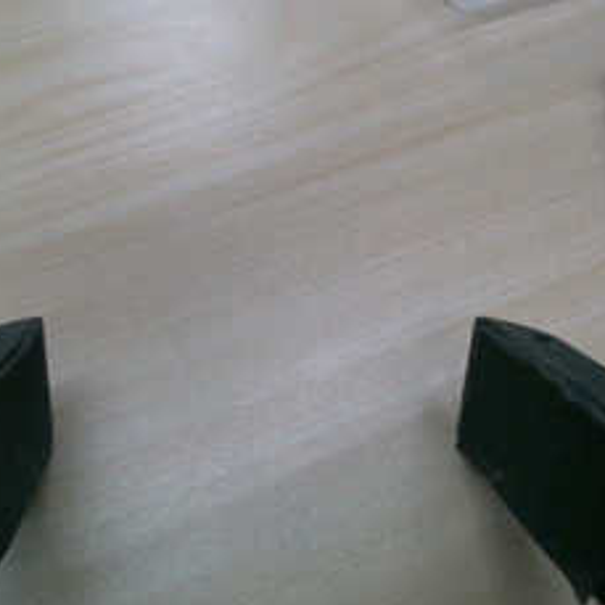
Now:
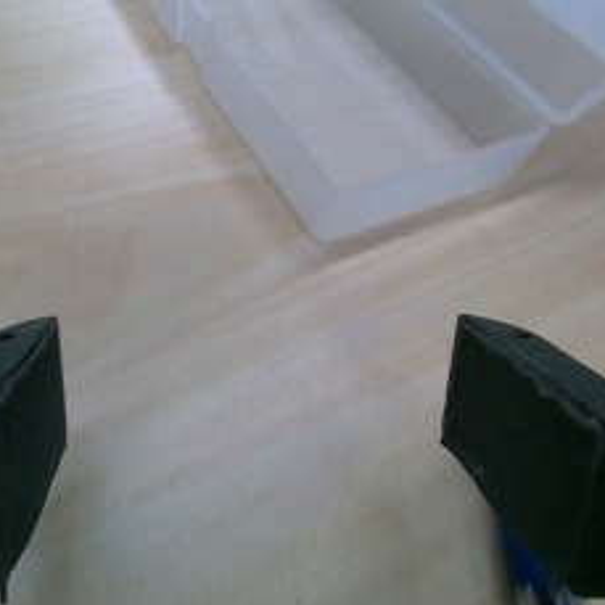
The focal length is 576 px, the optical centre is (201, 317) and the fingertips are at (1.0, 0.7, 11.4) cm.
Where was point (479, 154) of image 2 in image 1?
out of view
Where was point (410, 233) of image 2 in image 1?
[544, 6]
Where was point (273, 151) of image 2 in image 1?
out of view
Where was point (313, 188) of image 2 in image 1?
out of view
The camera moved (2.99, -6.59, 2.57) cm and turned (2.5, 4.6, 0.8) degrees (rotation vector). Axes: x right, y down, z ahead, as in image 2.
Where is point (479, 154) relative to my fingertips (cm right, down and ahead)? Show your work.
Match in image 1: out of view, so can't triangulate
Estimated depth ≈ 16.1 cm
Right of the camera = (x − centre x) × depth / focal length = (479 − 201) × 16.1 / 576 = 7.8 cm
Down from the camera = (y − centre y) × depth / focal length = (154 − 317) × 16.1 / 576 = -4.6 cm
From the fingertips = (right, down, depth) − fingertips = (7.8, -4.6, 16.1) − (1.0, 0.7, 11.4) = (6.8, -5.3, 4.7) cm
Between the fingers? no
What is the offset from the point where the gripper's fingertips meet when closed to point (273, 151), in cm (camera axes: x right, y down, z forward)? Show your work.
Match in image 1: out of view, so can't triangulate
Estimated depth ≈ 15.9 cm
Right of the camera = (x − centre x) × depth / focal length = (273 − 201) × 15.9 / 576 = 2.0 cm
Down from the camera = (y − centre y) × depth / focal length = (151 − 317) × 15.9 / 576 = -4.6 cm
From the fingertips = (right, down, depth) − fingertips = (2.0, -4.6, 15.9) − (1.0, 0.7, 11.4) = (1.0, -5.3, 4.5) cm
Between the fingers? no
